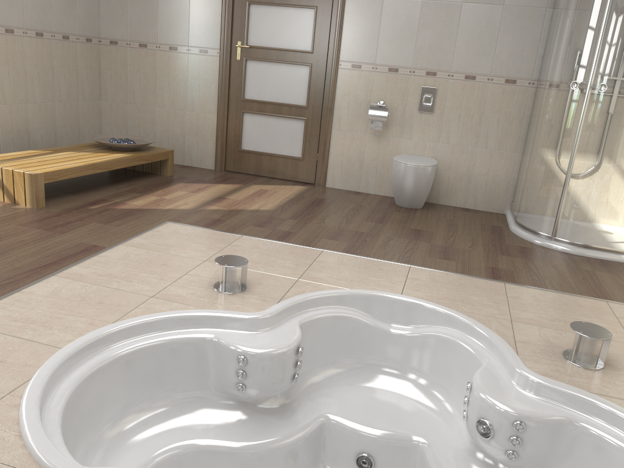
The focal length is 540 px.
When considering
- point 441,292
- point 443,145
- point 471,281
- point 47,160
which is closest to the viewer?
point 441,292

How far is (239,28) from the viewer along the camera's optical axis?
464 centimetres

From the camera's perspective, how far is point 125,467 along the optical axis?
188 cm

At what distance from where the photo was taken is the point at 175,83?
491 cm

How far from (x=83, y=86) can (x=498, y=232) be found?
379 cm

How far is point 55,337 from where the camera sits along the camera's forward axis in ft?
6.24

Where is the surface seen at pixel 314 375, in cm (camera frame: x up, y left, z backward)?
(-64, -1, -245)

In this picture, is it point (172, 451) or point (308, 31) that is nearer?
point (172, 451)

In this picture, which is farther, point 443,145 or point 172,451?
point 443,145

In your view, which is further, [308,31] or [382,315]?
[308,31]

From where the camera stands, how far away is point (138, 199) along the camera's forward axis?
12.4 feet

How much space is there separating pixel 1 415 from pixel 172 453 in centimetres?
69

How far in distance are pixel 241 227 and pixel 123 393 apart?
1531 millimetres

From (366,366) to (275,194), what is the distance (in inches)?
81.5

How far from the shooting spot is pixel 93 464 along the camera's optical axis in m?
1.84

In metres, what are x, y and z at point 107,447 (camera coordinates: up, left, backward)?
(-0.76, 0.73, -1.92)

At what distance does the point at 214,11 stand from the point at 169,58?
1.96ft

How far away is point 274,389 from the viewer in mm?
2126

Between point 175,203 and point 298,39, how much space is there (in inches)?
71.9

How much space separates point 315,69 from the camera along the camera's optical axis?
4551 mm

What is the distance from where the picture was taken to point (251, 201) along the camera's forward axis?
4.03m

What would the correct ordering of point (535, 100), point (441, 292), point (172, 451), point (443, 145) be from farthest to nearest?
1. point (443, 145)
2. point (535, 100)
3. point (441, 292)
4. point (172, 451)

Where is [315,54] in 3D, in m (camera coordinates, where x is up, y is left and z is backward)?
(1.50, -0.03, -4.52)
